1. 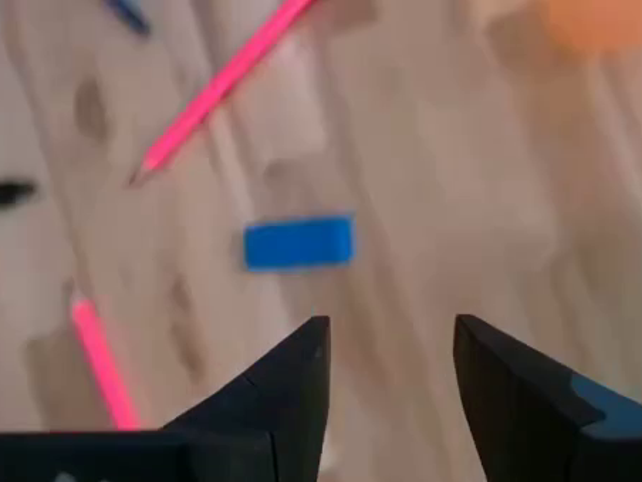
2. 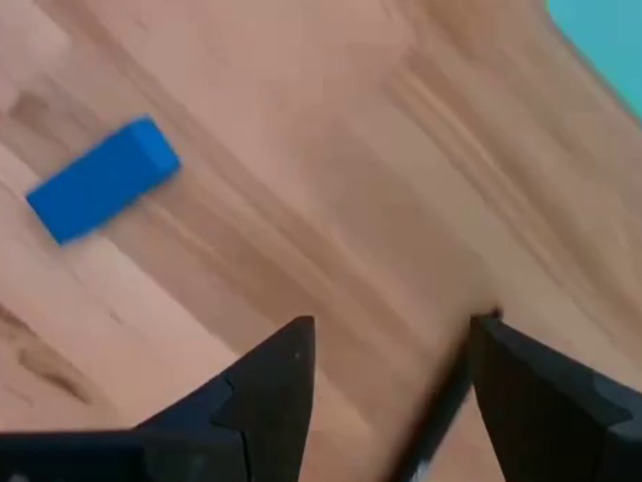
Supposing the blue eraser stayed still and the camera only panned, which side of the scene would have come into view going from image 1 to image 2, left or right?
right
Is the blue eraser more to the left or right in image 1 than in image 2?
right
